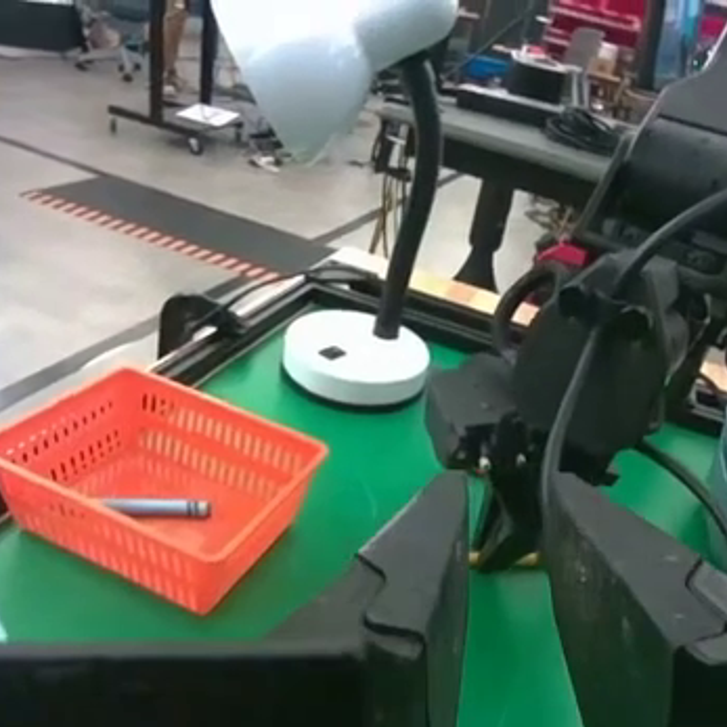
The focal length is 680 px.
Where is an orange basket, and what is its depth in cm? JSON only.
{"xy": [137, 438], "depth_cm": 44.2}
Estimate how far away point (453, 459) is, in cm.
33.5
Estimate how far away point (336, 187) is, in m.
3.917
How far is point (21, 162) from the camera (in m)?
3.255
